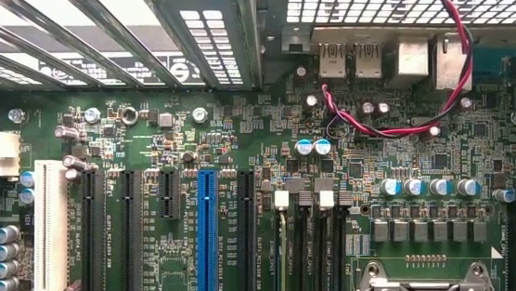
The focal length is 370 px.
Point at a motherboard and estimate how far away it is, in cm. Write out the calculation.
Position in the image: (195, 218)
Endpoints: (21, 240), (508, 227)
Size in the image = √((508 - 21)² + (240 - 227)²) = 487 px
Actual size ≈ 26.8 cm
Depth = focal length · actual size / size in the image = 370 · 26.8 / 487 = 20.4 cm
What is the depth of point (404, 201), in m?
0.198
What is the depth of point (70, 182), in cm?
19.8
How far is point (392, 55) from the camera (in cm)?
18.0
